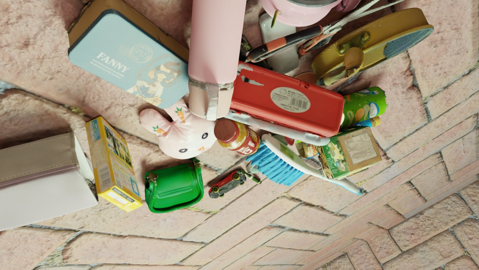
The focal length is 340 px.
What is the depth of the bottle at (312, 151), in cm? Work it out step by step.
Opposite edges: (296, 147), (380, 121)
Real size across the line of sight ≈ 22.0 cm
Apparent size = √((380 - 296)² + (147 - 121)²) = 88 px
Depth = focal length × real size / apparent size = 340 × 22.0 / 88 = 85.0 cm
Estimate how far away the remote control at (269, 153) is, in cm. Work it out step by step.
Opposite edges: (245, 159), (293, 159)
Real size across the line of sight ≈ 11.7 cm
Apparent size = 293 - 245 = 48 px
Depth = focal length × real size / apparent size = 340 × 11.7 / 48 = 82.9 cm
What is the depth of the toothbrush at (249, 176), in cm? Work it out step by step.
Opposite edges: (237, 169), (261, 183)
Real size across the line of sight ≈ 7.2 cm
Apparent size = √((261 - 237)² + (183 - 169)²) = 28 px
Depth = focal length × real size / apparent size = 340 × 7.2 / 28 = 87.4 cm
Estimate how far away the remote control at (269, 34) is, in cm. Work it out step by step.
Opposite edges: (266, 13), (278, 72)
Real size across the line of sight ≈ 10.0 cm
Apparent size = √((278 - 266)² + (72 - 13)²) = 60 px
Depth = focal length × real size / apparent size = 340 × 10.0 / 60 = 56.7 cm
